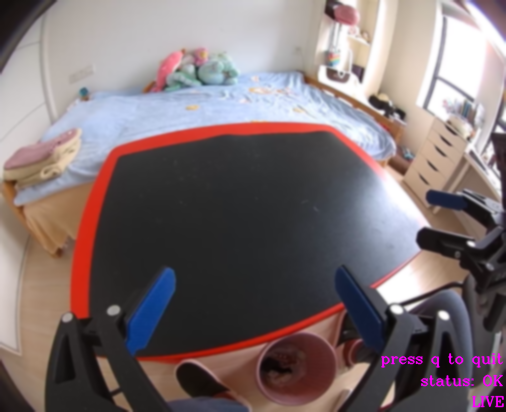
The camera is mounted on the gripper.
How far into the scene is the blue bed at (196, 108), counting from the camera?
780 millimetres
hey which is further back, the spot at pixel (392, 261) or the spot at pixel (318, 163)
The spot at pixel (318, 163)
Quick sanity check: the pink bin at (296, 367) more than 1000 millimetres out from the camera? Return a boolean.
False
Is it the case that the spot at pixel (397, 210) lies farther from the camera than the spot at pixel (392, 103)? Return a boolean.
False
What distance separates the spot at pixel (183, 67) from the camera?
984 millimetres
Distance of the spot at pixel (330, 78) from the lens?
1298 millimetres
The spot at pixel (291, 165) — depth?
409 millimetres
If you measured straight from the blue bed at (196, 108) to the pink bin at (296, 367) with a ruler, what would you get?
1113 millimetres
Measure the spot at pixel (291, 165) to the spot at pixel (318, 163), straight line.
73 millimetres
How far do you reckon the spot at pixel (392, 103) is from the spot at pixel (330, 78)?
920 millimetres
